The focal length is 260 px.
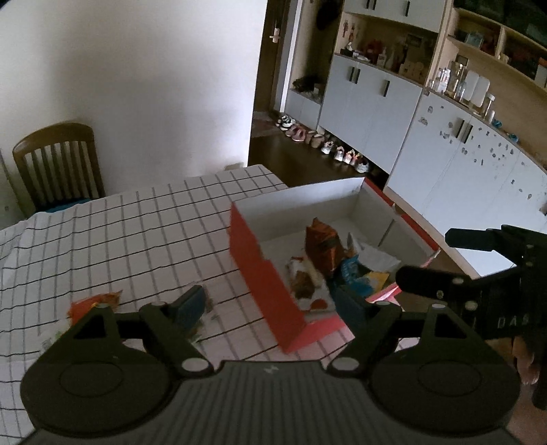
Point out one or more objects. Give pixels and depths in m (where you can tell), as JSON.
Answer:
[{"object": "checked tablecloth", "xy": [136, 233], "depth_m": 0.437}, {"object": "white pack", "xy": [376, 258], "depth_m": 0.425}, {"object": "blue pack", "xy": [352, 277], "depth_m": 0.377}, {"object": "orange snack pack", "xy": [93, 302]}, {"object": "orange-brown bag", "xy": [323, 245], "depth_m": 0.385}, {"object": "wooden chair", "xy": [57, 164], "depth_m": 0.804}]

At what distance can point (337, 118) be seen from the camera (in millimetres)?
2232

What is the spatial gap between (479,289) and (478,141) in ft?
5.67

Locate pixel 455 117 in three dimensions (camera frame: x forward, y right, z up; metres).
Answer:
(1.258, 1.239, 0.738)

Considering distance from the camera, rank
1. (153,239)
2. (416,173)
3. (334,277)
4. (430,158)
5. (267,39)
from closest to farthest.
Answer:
1. (334,277)
2. (153,239)
3. (430,158)
4. (416,173)
5. (267,39)

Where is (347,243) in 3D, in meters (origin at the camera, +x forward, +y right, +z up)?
(0.451, 0.139, -0.027)

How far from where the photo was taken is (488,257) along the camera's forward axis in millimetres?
1307

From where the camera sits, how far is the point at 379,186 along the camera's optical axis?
2090 millimetres

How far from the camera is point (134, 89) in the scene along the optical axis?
2.766 feet

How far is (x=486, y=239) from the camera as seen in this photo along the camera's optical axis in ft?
0.57

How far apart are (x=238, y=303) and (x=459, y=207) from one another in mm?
1755

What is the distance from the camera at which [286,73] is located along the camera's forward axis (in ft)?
8.37

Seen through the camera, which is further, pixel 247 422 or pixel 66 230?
pixel 66 230

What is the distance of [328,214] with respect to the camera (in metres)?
0.50

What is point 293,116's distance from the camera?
2802 mm

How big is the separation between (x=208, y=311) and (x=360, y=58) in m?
2.40

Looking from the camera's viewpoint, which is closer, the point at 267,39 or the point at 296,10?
the point at 296,10

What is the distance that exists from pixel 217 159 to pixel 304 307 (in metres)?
1.12
